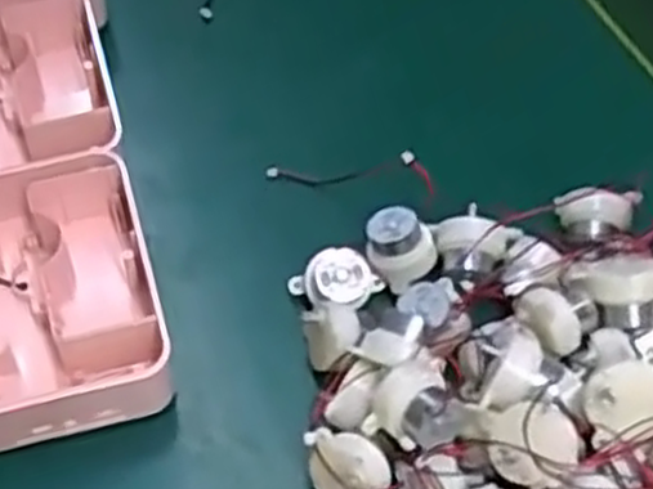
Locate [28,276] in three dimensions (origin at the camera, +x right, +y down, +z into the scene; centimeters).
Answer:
(-14.6, 1.5, 46.7)

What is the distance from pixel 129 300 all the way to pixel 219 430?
87 millimetres

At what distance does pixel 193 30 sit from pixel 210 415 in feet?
0.81

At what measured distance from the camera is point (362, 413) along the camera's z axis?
0.41 m

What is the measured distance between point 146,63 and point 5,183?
136 mm

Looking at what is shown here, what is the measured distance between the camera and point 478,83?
0.58 m

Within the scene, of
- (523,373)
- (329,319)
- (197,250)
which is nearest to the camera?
(523,373)

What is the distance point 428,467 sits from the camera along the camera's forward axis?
0.39 metres

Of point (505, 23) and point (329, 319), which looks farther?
point (505, 23)

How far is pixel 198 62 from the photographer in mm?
564

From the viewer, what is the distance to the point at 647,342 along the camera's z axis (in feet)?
1.47

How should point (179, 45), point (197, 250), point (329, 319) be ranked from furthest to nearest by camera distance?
point (179, 45) → point (197, 250) → point (329, 319)

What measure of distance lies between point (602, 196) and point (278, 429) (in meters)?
0.19

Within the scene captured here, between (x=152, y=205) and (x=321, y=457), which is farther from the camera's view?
(x=152, y=205)

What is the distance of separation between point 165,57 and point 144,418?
23.0cm

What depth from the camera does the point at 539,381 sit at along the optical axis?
0.40 meters

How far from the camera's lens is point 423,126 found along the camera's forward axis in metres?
0.57

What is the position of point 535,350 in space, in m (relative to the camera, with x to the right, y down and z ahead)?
(0.082, 0.042, 0.396)

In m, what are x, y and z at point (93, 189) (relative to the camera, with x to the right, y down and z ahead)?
(-0.114, -0.027, 0.467)

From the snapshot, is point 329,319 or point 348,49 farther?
point 348,49

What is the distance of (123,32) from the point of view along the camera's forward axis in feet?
1.89

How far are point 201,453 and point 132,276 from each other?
0.10 metres

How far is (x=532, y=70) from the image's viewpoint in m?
0.58
